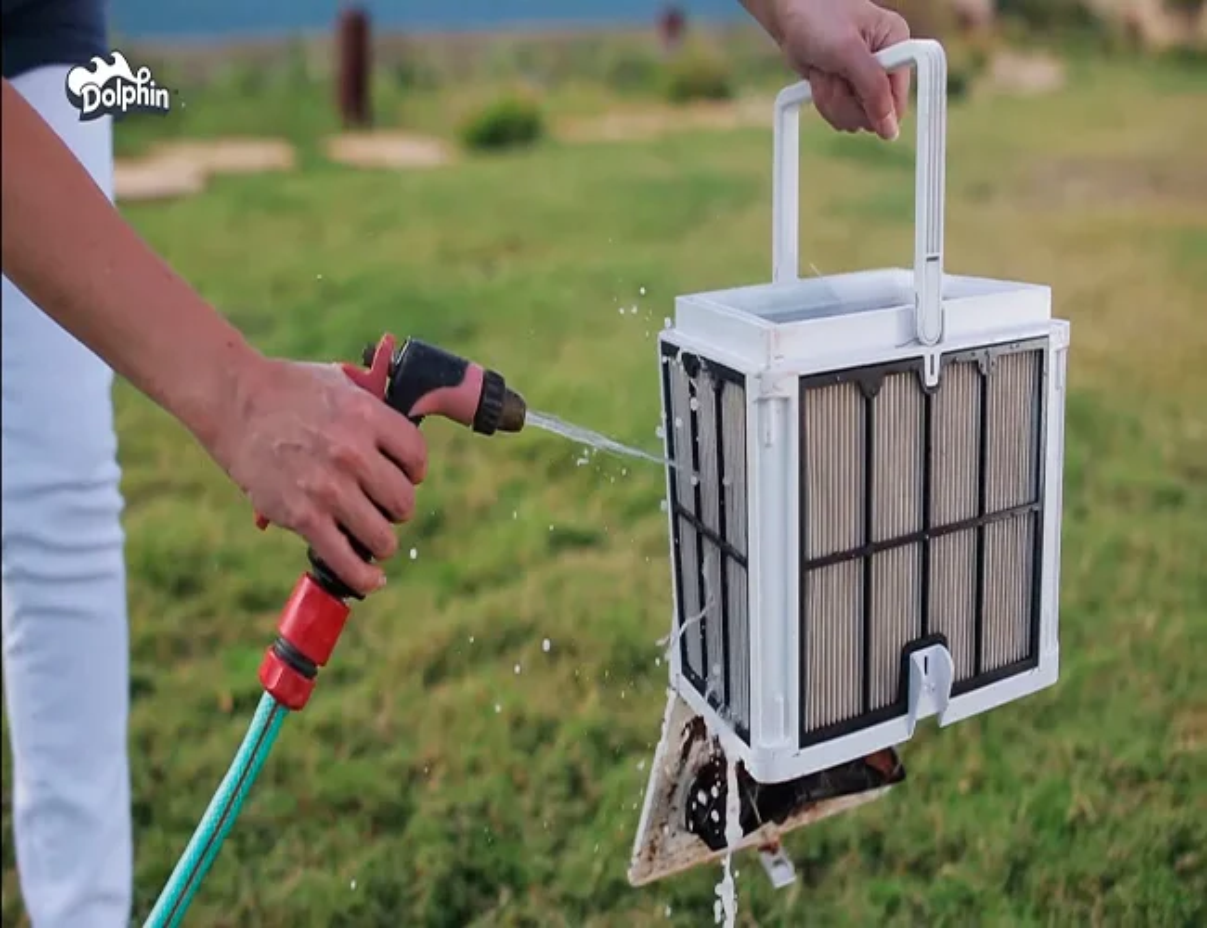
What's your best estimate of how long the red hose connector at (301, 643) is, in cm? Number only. 6.5
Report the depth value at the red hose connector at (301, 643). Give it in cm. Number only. 116.9
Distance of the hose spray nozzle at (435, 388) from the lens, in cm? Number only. 116.0
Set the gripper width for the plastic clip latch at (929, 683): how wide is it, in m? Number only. 0.023
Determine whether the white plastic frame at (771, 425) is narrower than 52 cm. Yes.
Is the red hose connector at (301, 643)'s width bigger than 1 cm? Yes.
